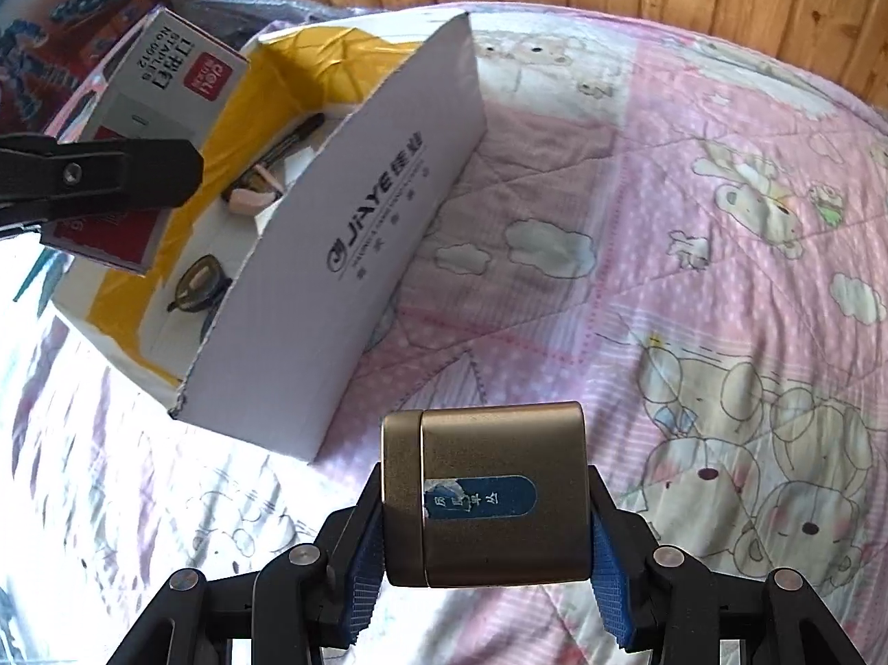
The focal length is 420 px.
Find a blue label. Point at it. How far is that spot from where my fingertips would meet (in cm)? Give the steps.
Where the fingertips would meet: pixel (486, 480), depth ≈ 12.9 cm
Blue label: pixel (471, 496), depth ≈ 9.7 cm
Ahead = object depth − fingertip depth = 9.7 − 12.9 = -3.2 cm
Right of the fingertips ≈ -0.4 cm
Down from the fingertips ≈ -0.5 cm
Straight-line distance = √(ahead² + right² + down²) = √((-3.2)² + (-0.4)² + (-0.5)²) = 3.3 cm
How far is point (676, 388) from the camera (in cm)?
23.3
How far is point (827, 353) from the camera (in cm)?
22.3
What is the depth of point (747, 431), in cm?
21.6
